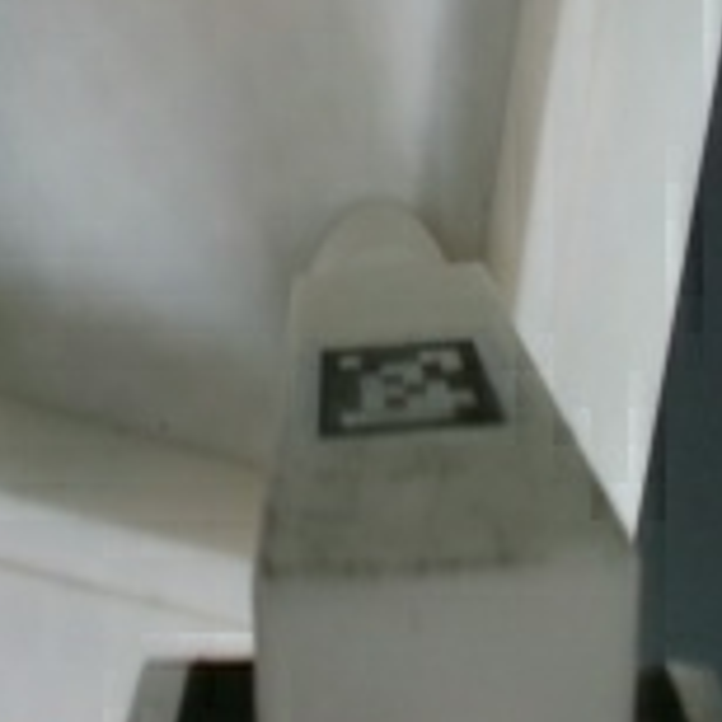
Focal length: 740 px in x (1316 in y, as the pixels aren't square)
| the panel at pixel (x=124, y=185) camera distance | 14.2 cm |
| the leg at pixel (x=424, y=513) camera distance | 6.5 cm |
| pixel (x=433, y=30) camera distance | 14.0 cm |
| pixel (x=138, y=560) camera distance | 12.7 cm |
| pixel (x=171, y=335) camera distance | 14.7 cm |
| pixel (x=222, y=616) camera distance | 12.9 cm |
